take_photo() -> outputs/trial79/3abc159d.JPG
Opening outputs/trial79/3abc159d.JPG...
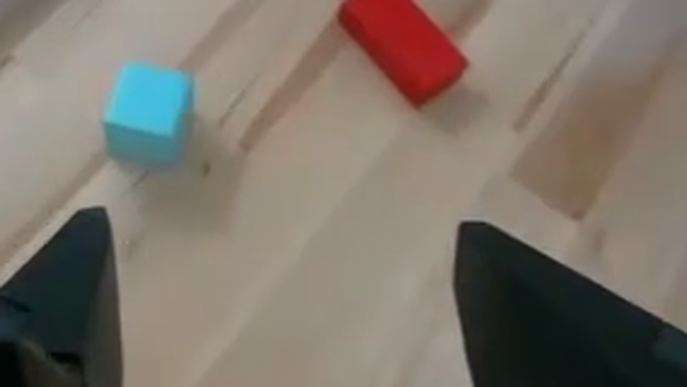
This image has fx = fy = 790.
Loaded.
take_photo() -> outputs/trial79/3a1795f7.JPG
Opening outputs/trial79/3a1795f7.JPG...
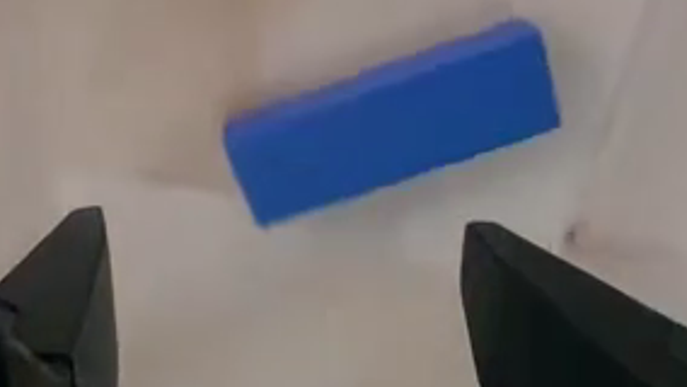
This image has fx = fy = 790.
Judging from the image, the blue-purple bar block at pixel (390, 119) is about 3 inches long.
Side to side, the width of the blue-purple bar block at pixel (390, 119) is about 1 inch.
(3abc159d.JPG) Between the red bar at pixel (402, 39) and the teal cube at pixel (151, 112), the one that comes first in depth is the teal cube.
